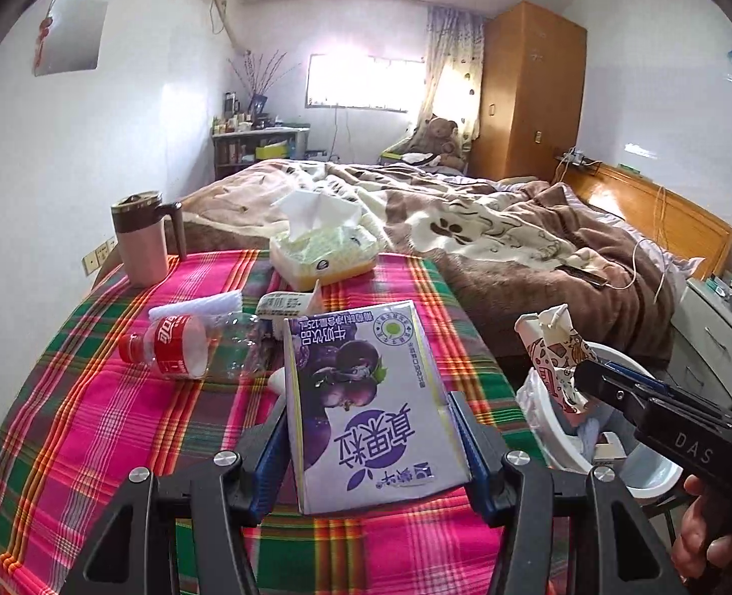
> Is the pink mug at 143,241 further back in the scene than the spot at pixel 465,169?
no
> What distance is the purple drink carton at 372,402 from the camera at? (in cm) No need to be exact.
Somewhere near 9 cm.
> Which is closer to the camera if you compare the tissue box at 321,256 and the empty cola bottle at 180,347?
Closer: the empty cola bottle
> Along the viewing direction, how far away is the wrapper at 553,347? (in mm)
The depth is 159 mm.
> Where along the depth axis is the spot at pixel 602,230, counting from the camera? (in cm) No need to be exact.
91 cm or so.
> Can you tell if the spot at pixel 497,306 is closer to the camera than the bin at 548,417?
no
